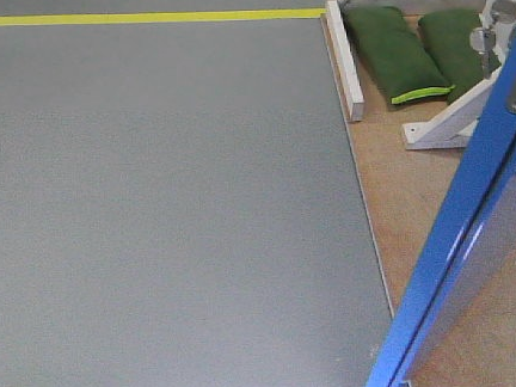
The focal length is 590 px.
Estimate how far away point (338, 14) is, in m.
2.011
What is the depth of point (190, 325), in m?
1.375
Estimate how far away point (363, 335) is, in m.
1.353
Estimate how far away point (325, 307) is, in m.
1.400
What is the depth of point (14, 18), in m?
2.185
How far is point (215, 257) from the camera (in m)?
1.490
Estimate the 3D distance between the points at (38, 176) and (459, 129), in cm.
120.0
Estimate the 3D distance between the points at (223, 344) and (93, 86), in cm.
96.5
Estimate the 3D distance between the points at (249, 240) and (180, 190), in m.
0.250
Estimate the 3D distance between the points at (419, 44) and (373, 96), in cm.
28.7
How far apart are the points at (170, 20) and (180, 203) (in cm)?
81.4
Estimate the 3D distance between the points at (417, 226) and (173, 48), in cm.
102.9
